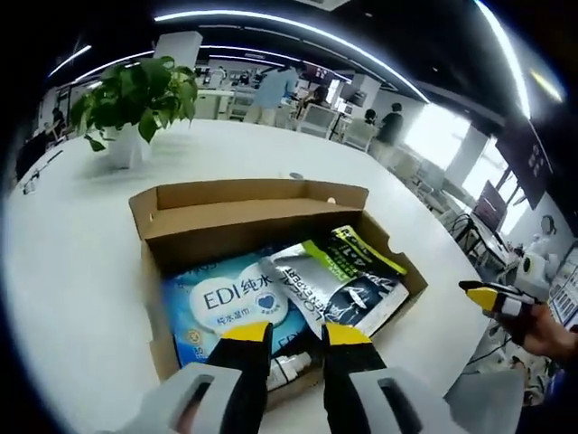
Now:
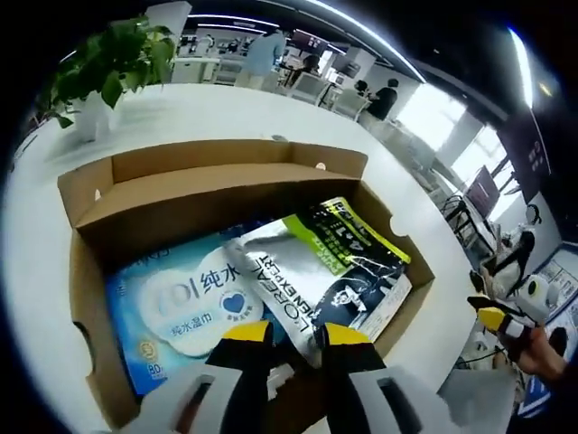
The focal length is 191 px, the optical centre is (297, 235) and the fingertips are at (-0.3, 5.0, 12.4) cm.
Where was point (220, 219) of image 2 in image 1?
[256, 242]
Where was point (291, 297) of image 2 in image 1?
[309, 297]
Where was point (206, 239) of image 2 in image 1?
[244, 256]
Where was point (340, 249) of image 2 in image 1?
[346, 264]
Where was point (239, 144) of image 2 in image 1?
[263, 183]
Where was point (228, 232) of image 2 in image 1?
[261, 252]
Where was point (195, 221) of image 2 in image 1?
[238, 242]
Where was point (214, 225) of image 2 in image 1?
[250, 247]
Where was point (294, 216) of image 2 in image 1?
[310, 241]
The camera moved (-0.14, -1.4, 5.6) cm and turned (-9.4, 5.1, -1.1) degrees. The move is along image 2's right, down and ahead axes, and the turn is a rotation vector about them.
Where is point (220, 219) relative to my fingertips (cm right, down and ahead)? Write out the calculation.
Same point in image 1: (256, 242)
Lens distortion: too large to triangulate
Estimated depth ~ 14.7 cm
Right of the camera ~ -6.3 cm
Down from the camera ~ -1.3 cm
From the fingertips = (right, down, depth) - fingertips = (-6.3, -1.3, 14.7) - (-0.3, 5.0, 12.4) = (-6.0, -6.3, 2.3) cm
Between the fingers? no
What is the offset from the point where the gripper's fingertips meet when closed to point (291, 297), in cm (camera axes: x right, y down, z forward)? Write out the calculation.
Same point in image 1: (309, 297)
Lens distortion: small
With the camera's turn undone = (309, 297) rotated by (9.4, -5.1, 1.1) degrees = (291, 264)
Disparity in y = 264 - 297 = -33 px
Pixels from centre = 264 - 235 = 29 px
Depth = (focal length * move down - pixels from centre * move ahead) / disparity = (191 * (-1.4) - 29 * 5.6) / (-33) = (-267.4 - 162.4) / (-33) = -429.8 / (-33) = 13.0 cm
Right of the camera ~ -0.4 cm
Down from the camera ~ 4.4 cm
From the fingertips = (right, down, depth) - fingertips = (-0.4, 4.4, 13.0) - (-0.3, 5.0, 12.4) = (-0.1, -0.6, 0.6) cm
Between the fingers? maybe
